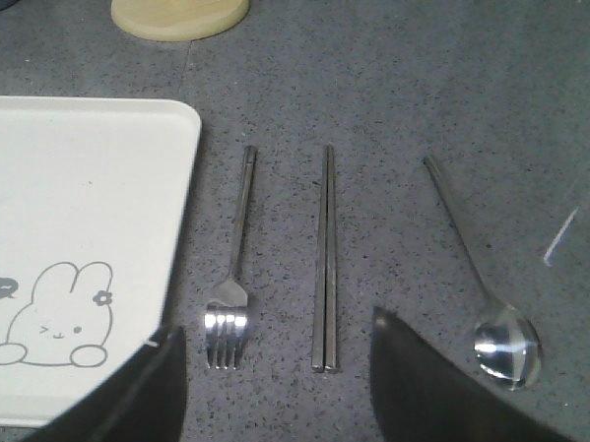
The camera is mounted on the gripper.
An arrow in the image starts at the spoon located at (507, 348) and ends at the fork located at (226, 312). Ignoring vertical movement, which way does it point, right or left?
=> left
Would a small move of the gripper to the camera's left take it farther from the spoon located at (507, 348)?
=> yes
